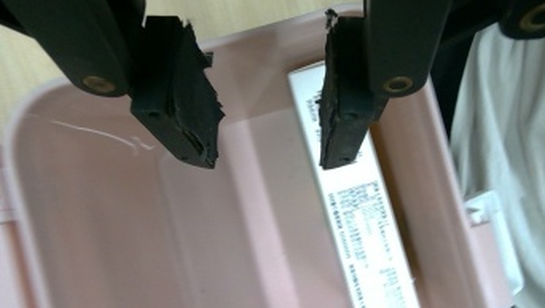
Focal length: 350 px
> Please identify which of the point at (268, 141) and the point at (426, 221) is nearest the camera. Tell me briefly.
The point at (426, 221) is closer.
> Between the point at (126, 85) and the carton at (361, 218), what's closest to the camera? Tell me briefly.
I'd say the point at (126, 85).
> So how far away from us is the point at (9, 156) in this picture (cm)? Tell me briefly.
The point at (9, 156) sits about 13.1 centimetres away.
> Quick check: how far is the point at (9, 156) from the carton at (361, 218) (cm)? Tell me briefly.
13.9 centimetres
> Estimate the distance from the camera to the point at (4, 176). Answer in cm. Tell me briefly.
That's 13.2 centimetres.
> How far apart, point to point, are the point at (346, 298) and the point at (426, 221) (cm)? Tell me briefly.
That's roughly 12.1 centimetres.
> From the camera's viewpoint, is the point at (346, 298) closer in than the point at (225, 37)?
No
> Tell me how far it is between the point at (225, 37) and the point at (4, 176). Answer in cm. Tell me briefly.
Just about 9.5 centimetres.
